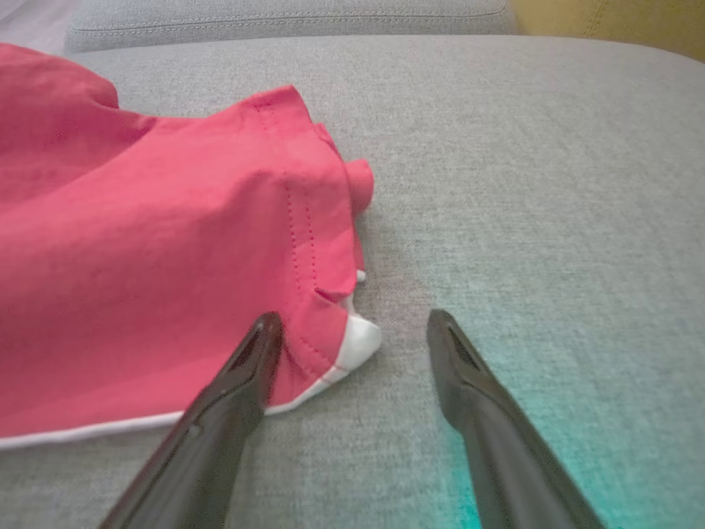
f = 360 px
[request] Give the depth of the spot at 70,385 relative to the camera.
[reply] Its depth is about 0.089m.
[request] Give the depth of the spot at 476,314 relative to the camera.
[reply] Its depth is about 0.107m.
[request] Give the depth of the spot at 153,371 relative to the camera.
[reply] Its depth is about 0.094m.
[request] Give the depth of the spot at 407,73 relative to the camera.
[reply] Its depth is about 0.212m.
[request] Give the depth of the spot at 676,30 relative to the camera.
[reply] Its depth is about 0.382m.
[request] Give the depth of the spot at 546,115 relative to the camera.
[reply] Its depth is about 0.183m.
